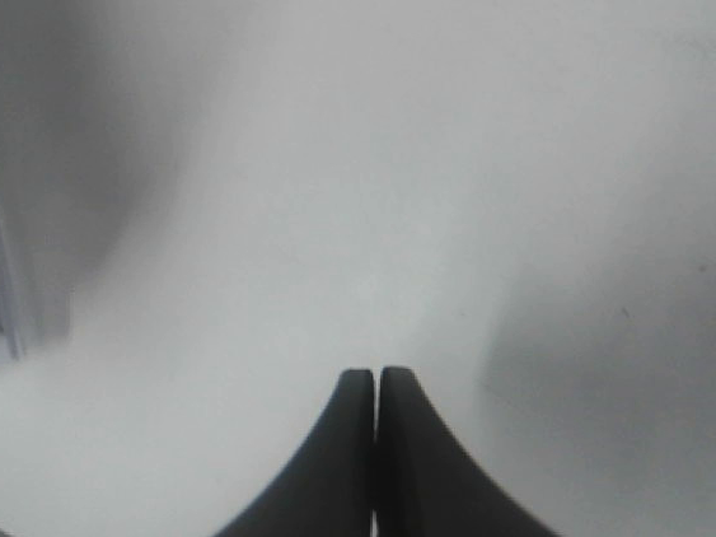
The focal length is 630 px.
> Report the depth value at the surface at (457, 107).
About 18.2 centimeters from the camera.
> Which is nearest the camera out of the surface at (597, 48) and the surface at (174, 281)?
That's the surface at (597, 48).
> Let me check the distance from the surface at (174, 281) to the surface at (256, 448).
Estimated: 5.8 centimeters.
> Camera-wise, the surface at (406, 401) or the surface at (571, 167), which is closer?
The closer one is the surface at (406, 401).
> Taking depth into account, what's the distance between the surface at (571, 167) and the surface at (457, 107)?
About 3.6 centimeters.
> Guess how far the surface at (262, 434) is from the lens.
It's roughly 19.6 centimeters from the lens.
